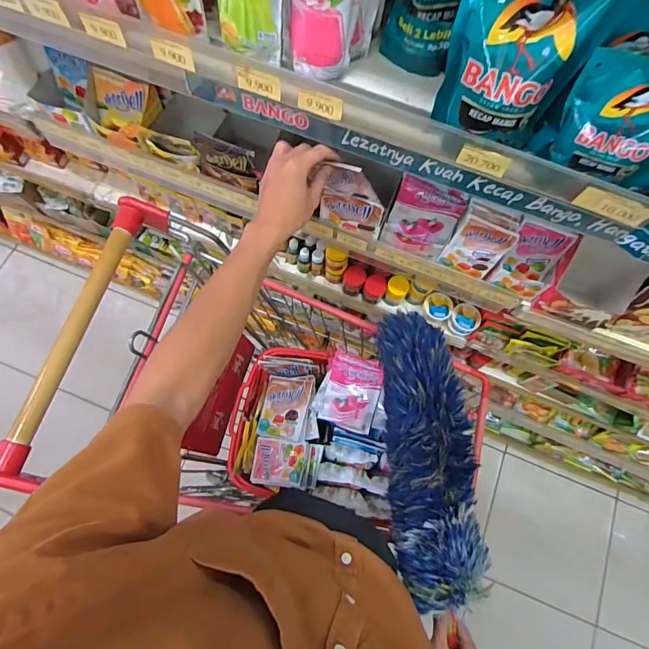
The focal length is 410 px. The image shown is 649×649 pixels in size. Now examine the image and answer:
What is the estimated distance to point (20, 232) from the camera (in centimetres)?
141.8

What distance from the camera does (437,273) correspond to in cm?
66.4

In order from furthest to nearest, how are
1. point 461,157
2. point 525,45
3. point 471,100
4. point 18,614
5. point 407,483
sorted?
1. point 407,483
2. point 461,157
3. point 471,100
4. point 525,45
5. point 18,614

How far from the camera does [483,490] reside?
1453 mm

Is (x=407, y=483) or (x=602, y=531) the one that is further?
(x=602, y=531)

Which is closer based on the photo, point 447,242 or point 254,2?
point 254,2

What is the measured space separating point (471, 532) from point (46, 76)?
39.06 inches

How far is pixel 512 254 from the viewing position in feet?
2.101

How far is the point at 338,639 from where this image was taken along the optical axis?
36.9cm

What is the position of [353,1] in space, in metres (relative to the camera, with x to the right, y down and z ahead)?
(0.028, -0.317, 0.406)

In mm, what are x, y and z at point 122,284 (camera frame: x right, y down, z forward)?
(-660, -131, 1353)

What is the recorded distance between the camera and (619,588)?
54.24 inches

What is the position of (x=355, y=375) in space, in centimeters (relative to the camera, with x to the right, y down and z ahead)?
(5.8, 9.6, 78.3)

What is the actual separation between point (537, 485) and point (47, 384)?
5.164 ft

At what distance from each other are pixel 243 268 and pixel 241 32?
25.3 centimetres

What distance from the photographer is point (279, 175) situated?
49.2cm

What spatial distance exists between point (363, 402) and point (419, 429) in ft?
0.611

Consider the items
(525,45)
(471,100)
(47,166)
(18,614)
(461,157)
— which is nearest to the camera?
(18,614)

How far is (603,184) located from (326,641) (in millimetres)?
499

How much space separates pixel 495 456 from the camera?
1.463m

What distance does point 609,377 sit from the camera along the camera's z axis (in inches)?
33.07

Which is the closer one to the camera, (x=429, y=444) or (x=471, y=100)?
(x=471, y=100)

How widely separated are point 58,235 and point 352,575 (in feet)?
4.498
